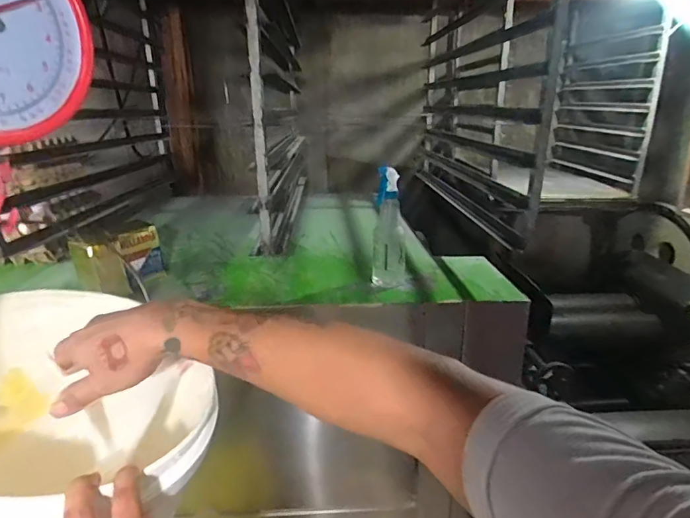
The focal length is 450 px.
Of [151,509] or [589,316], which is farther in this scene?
[589,316]

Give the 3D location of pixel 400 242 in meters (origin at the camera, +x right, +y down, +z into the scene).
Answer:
(0.111, -0.034, 0.912)

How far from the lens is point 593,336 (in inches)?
52.92

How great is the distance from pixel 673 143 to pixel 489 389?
136.2cm

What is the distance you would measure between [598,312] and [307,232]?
3.108ft

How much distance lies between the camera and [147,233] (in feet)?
3.102

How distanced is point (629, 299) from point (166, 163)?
1.723 metres

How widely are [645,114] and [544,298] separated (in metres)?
0.581

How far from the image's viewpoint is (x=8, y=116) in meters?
0.415

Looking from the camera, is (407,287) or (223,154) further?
(223,154)

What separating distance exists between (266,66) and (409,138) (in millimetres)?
657

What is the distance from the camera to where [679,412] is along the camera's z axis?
3.793 feet

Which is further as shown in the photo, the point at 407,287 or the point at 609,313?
the point at 609,313

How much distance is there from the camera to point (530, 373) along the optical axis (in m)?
1.266

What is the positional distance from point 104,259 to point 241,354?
2.007ft

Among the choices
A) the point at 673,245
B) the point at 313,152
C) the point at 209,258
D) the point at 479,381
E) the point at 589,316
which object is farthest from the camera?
the point at 313,152

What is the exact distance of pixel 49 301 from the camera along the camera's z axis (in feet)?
1.846

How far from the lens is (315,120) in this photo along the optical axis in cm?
187.8

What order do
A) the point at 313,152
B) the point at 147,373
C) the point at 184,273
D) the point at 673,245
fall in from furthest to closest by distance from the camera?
1. the point at 313,152
2. the point at 673,245
3. the point at 184,273
4. the point at 147,373

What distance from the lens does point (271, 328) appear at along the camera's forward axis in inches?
14.49

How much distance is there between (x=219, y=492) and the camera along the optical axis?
1.068 meters

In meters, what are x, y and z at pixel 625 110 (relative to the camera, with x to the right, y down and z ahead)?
(0.853, -0.452, 1.381)

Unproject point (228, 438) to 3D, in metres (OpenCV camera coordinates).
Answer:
(-0.287, 0.442, 1.119)
